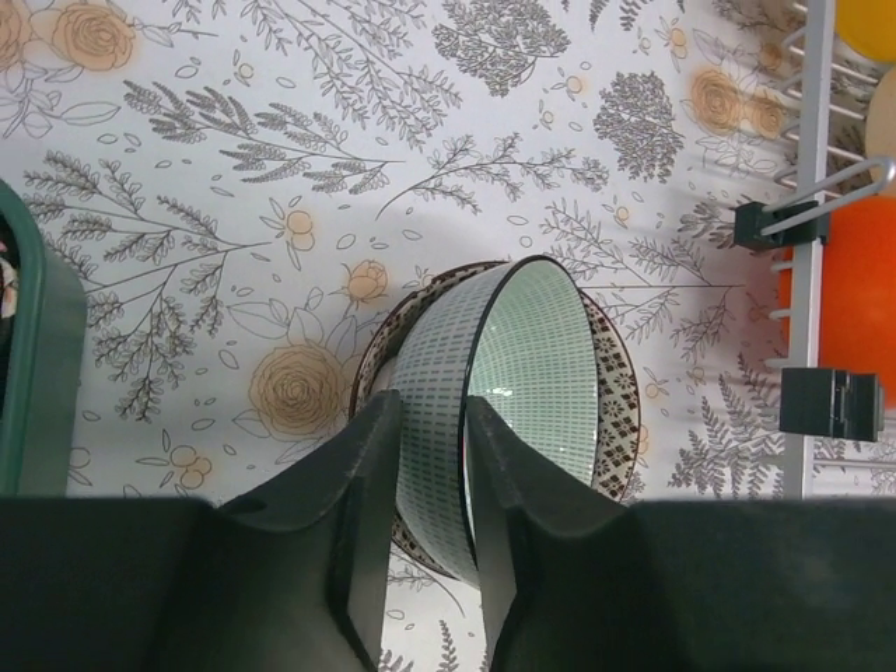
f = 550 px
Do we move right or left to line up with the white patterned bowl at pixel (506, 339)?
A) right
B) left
A

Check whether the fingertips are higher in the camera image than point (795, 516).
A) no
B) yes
B

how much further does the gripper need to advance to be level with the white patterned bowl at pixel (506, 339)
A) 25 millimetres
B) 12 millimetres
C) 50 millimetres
C

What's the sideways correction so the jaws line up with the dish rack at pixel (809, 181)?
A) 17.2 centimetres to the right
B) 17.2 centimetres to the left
A

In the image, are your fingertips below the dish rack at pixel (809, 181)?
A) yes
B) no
A

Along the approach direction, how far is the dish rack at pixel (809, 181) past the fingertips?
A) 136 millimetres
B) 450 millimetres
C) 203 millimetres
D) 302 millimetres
A

